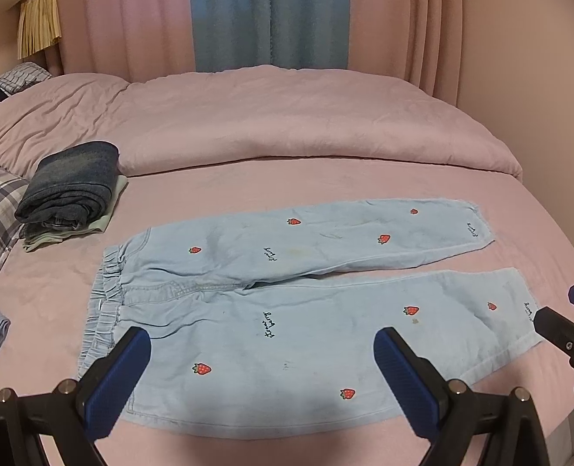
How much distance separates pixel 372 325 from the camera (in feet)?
0.989

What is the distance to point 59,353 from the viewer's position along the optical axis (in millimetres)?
243

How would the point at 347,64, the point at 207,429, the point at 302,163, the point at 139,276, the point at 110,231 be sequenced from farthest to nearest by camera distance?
1. the point at 347,64
2. the point at 302,163
3. the point at 110,231
4. the point at 139,276
5. the point at 207,429

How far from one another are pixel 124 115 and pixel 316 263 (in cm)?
87.3

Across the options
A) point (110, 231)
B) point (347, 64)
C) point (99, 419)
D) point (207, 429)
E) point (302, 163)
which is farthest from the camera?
point (347, 64)

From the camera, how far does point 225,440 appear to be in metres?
0.201

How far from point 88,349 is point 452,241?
600 millimetres

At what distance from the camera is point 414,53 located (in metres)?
1.145

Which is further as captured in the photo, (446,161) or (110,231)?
(446,161)

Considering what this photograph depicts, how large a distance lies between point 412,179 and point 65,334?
732 millimetres

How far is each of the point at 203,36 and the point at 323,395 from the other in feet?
4.768

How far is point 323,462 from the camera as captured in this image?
185 millimetres

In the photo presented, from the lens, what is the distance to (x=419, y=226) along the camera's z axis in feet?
1.458

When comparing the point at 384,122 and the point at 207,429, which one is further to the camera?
the point at 384,122

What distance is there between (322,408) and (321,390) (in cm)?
2.1

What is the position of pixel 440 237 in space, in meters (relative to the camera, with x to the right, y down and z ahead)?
(0.275, 0.004, 0.424)

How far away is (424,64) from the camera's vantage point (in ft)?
3.905

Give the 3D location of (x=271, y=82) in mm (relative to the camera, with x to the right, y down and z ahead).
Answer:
(-52, -597, 935)

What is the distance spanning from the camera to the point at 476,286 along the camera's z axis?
0.341 m

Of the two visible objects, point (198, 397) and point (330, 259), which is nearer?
point (198, 397)

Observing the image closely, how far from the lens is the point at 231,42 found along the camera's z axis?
104.5cm

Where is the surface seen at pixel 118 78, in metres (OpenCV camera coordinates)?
(-0.792, -0.774, 0.951)

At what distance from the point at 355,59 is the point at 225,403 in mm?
1523
